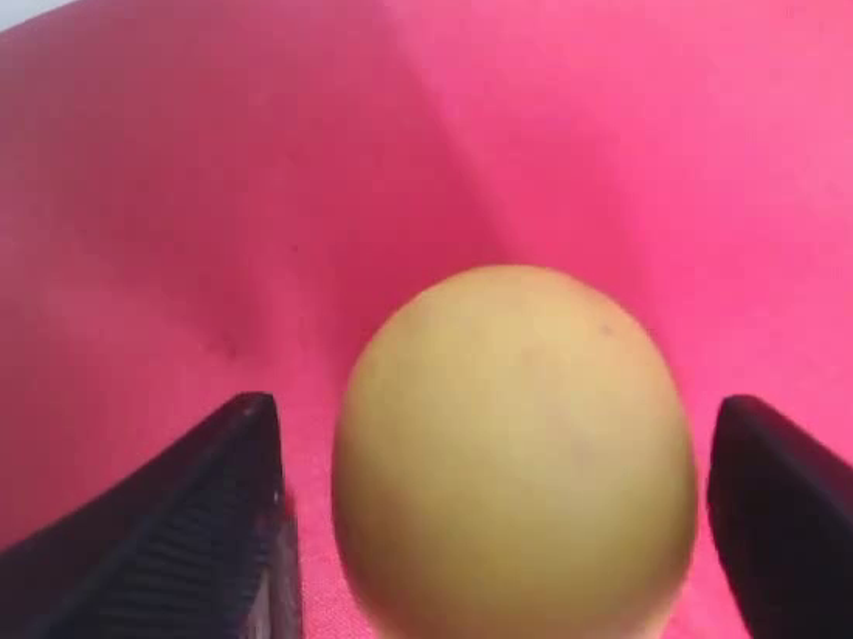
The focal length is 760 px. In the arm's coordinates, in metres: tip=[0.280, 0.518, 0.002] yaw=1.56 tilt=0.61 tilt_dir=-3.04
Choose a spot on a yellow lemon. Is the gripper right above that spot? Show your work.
Yellow lemon: at (512, 439)
Going straight down, the gripper lands at: (489, 439)
Error right in the image ≈ 0.005 m
Error up in the image ≈ 0.001 m
Image right, in the arm's axes = (cos(yaw), sin(yaw)) = (cos(1.56), sin(1.56)) = (0.011, 1.000)
Image up, in the arm's axes = (-sin(yaw), cos(yaw)) = (-1.000, 0.011)
Move = error right · image right + error up · image up = 0.005 · (0.011, 1.000) + 0.001 · (-1.000, 0.011) = (-0.001, 0.005) m
Target = tip + move = (0.280, 0.518) + (-0.001, 0.005) = (0.279, 0.523) m
Length of the move = √((-0.001)² + 0.005²) = 0.005 m
Lined up (within 0.02 m)? 0.005 < 0.02, so yes
